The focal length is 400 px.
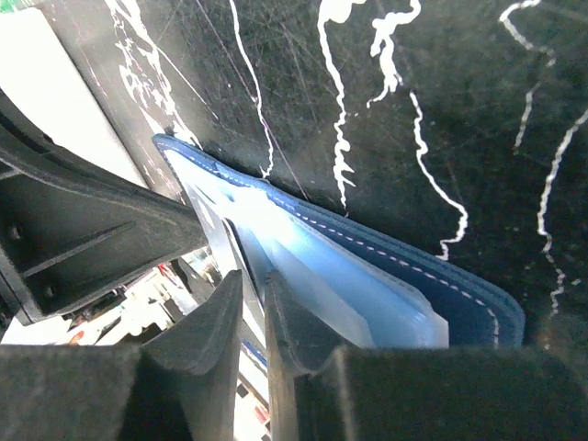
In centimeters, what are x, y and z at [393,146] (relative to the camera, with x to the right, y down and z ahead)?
(1.7, -1.3, 7.3)

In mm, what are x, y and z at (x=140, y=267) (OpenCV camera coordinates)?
(-71, 22, 178)

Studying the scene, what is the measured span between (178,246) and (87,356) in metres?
0.157

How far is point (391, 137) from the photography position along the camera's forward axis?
0.071 m

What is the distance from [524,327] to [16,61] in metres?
0.268

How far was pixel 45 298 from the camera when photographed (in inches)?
6.23

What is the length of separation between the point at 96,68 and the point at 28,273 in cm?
11.0

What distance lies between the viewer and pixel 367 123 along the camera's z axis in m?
0.074

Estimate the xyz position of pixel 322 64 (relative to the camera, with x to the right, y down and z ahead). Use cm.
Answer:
(0.5, -2.8, 7.3)

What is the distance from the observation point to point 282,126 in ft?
0.316

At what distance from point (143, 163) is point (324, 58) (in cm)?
20.7

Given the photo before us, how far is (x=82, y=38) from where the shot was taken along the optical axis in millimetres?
183

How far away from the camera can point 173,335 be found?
0.081 meters

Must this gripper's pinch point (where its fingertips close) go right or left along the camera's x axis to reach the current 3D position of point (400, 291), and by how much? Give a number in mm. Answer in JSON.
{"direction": "right", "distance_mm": 40}

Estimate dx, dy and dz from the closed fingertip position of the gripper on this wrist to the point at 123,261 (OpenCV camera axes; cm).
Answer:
(-6.2, -0.2, 2.8)

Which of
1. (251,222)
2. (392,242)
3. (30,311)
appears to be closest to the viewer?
(392,242)

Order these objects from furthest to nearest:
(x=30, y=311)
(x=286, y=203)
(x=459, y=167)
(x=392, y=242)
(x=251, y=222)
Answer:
(x=30, y=311) → (x=251, y=222) → (x=286, y=203) → (x=392, y=242) → (x=459, y=167)

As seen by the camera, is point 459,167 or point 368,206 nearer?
point 459,167

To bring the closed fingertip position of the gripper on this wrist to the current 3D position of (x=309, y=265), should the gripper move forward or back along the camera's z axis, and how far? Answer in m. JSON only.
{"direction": "back", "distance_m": 0.032}

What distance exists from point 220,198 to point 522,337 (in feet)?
0.321

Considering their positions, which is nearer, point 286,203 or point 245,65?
point 245,65

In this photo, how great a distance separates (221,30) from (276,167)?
3.8 cm

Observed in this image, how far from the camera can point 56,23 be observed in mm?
201

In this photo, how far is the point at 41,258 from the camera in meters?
0.154

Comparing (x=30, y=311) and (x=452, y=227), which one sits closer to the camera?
(x=452, y=227)

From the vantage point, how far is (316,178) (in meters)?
0.099

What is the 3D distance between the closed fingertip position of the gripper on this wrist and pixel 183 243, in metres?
0.052
